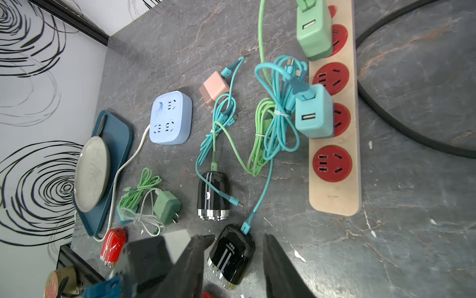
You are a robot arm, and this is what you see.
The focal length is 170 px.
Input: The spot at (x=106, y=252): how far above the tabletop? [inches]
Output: around 1.3 inches
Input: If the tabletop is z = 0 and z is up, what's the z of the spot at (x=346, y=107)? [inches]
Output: around 1.4 inches
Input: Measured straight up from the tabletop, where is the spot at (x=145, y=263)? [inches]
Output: around 6.7 inches
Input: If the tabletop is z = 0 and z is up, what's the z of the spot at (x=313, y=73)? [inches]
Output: around 1.2 inches
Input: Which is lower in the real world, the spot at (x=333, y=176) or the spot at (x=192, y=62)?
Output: the spot at (x=192, y=62)
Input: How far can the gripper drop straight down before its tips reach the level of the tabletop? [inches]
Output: around 6.0 inches
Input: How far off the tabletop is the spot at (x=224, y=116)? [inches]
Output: around 0.7 inches
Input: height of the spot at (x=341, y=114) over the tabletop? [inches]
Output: around 1.4 inches
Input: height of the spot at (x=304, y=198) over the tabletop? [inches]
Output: around 0.0 inches
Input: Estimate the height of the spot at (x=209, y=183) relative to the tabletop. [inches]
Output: around 1.4 inches
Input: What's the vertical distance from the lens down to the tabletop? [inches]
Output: around 9.5 inches
